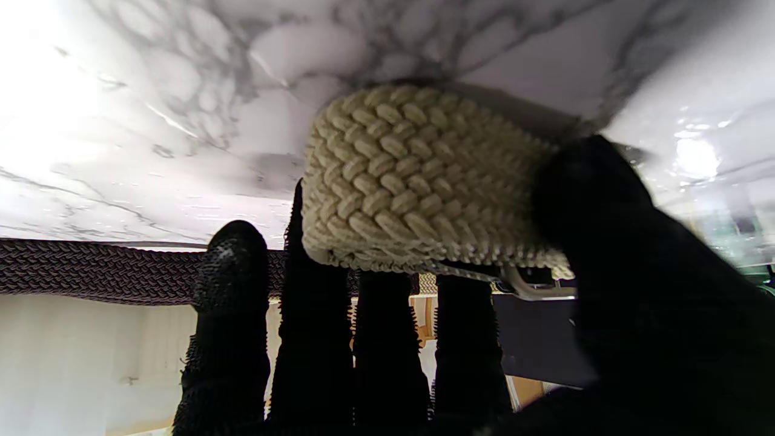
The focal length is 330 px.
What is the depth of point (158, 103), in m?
0.071
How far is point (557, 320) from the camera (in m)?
0.413
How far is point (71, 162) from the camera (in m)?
0.095
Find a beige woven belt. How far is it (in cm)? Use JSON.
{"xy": [421, 168], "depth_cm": 6.6}
